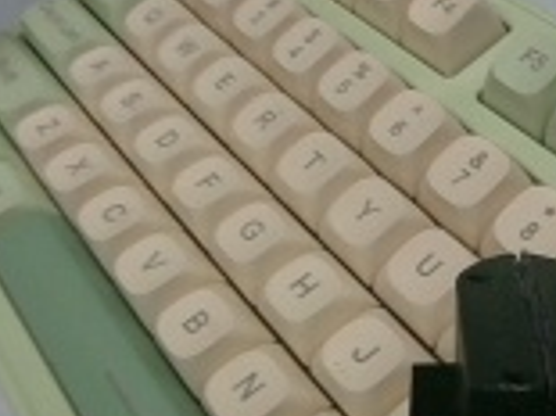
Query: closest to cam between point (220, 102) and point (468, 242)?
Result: point (468, 242)
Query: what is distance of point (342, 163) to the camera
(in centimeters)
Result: 16.2
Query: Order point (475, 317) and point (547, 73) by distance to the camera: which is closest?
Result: point (475, 317)
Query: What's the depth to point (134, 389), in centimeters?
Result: 14.8
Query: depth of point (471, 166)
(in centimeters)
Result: 14.6
